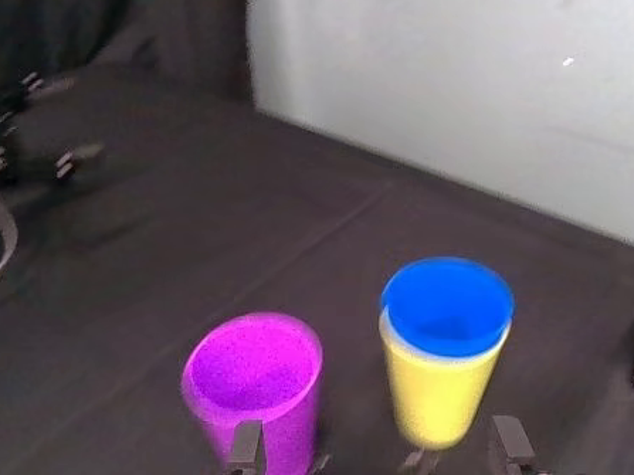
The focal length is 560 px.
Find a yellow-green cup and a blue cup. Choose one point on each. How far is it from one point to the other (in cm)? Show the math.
Yellow-green cup: at (438, 394), depth ≈ 28.2 cm
Blue cup: at (444, 304), depth ≈ 31.5 cm
Offset in the image plane ≈ 4.4 cm
Depth offset = 31.5 − 28.2 = 3.3 cm
Straight-line distance = √(offset in the image plane² + depth offset²) = √(4.4² + 3.3²) = 5.5 cm
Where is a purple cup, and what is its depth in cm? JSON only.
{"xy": [256, 384], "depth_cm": 31.3}
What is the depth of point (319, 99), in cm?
101.5
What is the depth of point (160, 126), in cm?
67.6
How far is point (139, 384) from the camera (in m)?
0.365
